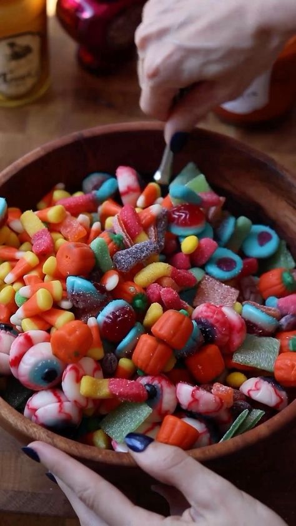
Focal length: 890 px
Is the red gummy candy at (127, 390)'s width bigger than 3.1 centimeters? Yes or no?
No
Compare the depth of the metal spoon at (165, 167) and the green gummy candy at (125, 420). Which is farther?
Farther: the metal spoon
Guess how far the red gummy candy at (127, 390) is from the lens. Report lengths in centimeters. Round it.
Somewhere near 55 centimeters.
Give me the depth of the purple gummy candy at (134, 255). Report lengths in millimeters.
It's 604 millimeters away.
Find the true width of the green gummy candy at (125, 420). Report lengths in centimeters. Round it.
The green gummy candy at (125, 420): about 2 centimeters.
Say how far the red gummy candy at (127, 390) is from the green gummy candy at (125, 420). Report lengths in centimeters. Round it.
roughly 2 centimeters
